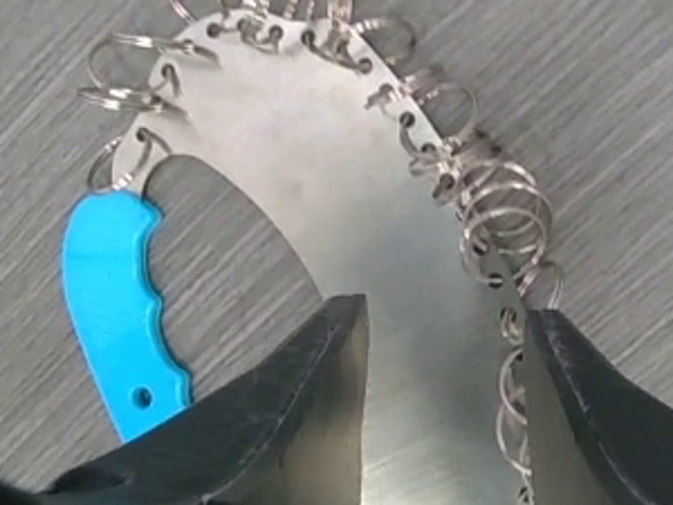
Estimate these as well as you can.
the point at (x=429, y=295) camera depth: 230 mm
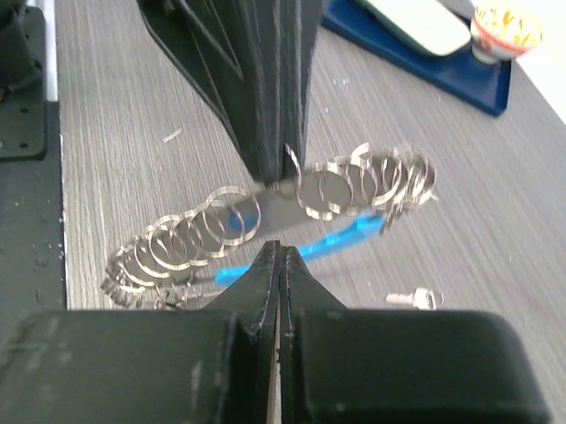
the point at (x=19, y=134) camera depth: 311 mm
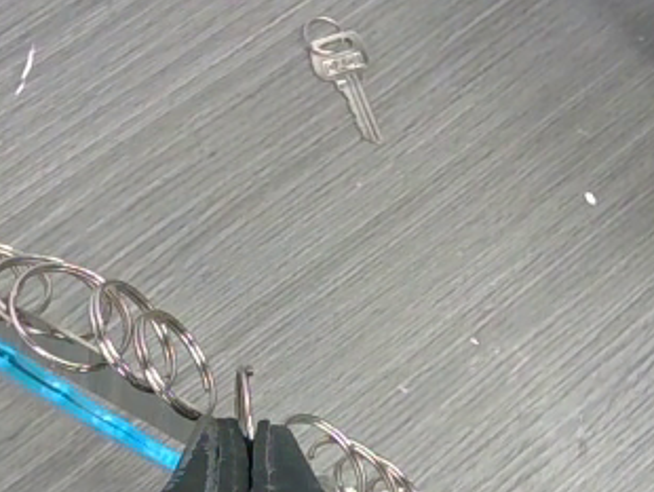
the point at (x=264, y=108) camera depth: 349 mm
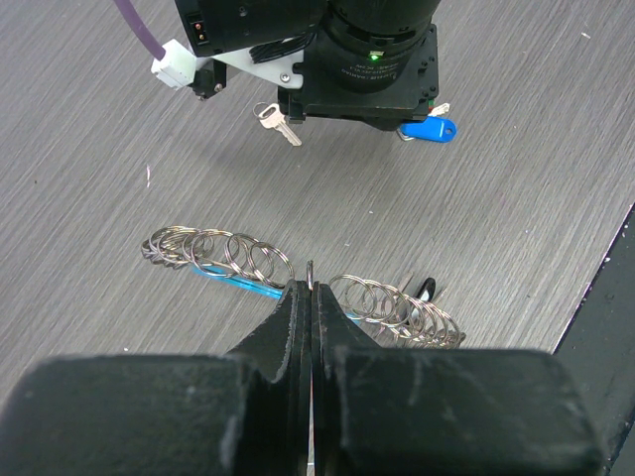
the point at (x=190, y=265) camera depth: 341 mm
